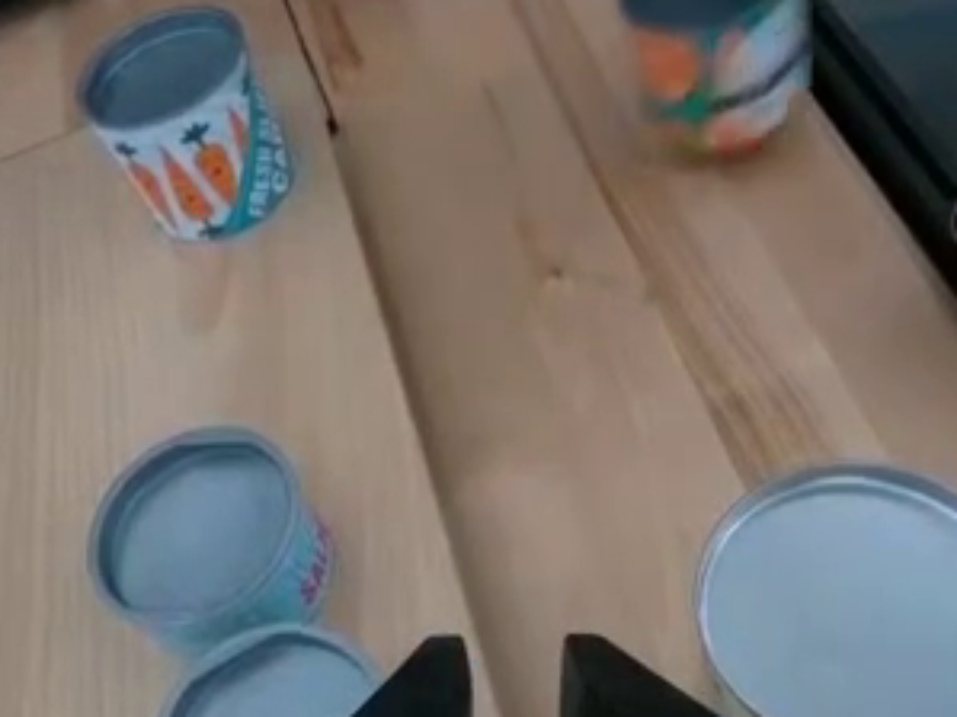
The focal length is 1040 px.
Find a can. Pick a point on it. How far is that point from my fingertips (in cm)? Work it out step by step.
Where the fingertips would meet: pixel (509, 675), depth ≈ 11.0 cm
Can: pixel (171, 97), depth ≈ 36.2 cm
Forward = object depth - fingertip depth = 36.2 - 11.0 = 25.2 cm
Right of the fingertips ≈ -9.5 cm
Down from the fingertips ≈ -15.8 cm
Distance = sqrt(forward^2 + right^2 + down^2) = sqrt(25.2^2 + (-9.5)^2 + (-15.8)^2) = 31.2 cm
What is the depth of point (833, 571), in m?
0.227
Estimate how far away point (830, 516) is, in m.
0.233
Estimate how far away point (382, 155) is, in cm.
46.9
